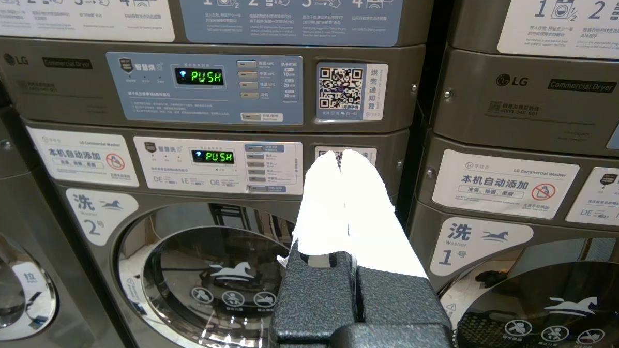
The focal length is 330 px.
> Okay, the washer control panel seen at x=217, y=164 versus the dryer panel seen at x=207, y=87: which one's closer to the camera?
dryer panel
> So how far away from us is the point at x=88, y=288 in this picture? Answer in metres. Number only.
0.857
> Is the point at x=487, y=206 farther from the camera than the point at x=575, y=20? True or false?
true
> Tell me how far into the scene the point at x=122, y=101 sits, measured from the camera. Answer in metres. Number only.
0.511
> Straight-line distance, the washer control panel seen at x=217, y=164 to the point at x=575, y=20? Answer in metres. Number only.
0.524
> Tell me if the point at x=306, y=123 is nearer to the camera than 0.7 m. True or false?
true
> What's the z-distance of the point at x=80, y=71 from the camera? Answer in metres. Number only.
0.492
